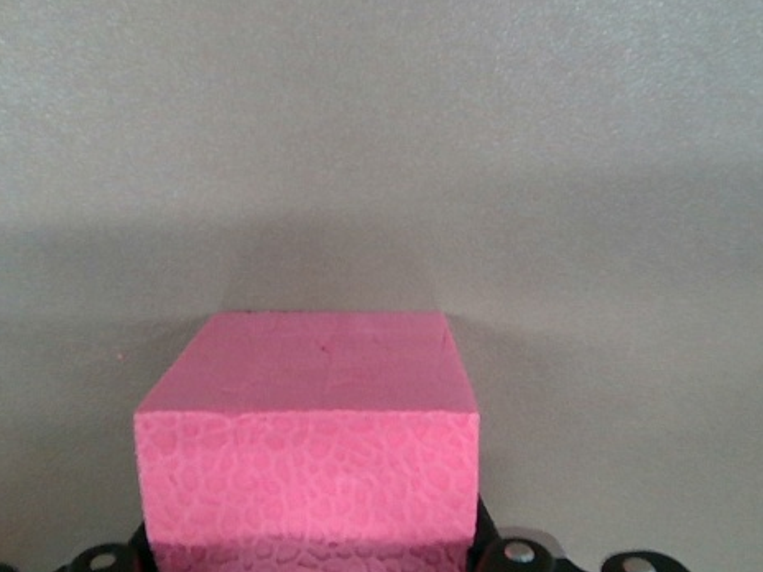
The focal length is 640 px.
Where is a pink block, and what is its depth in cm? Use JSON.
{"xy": [308, 441], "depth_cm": 10.7}
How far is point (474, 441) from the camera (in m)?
0.108
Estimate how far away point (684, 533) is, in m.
0.176
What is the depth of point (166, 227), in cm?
16.2
